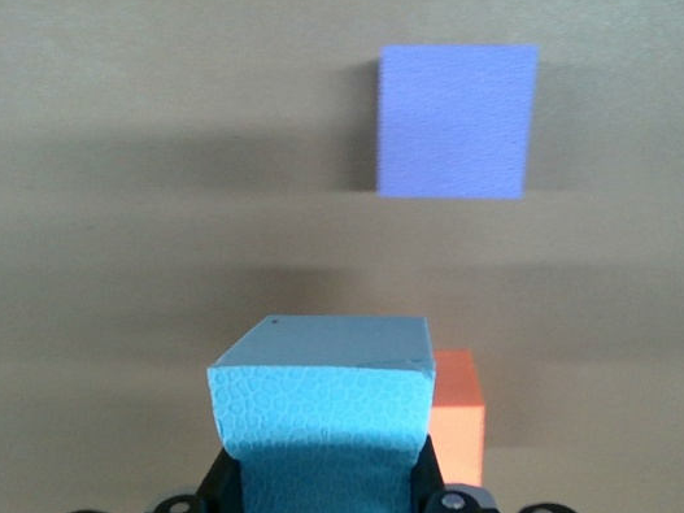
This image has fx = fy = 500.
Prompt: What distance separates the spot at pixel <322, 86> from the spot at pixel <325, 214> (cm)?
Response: roughly 6.7 cm

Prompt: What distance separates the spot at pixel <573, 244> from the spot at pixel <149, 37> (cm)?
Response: roughly 24.8 cm

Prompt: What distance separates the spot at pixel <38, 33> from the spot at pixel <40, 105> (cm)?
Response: roughly 3.6 cm

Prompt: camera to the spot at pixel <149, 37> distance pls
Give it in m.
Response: About 0.261 m from the camera.

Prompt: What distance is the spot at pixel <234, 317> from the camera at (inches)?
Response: Its depth is about 12.1 in.

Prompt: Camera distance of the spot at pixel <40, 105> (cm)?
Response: 27.8 cm from the camera.

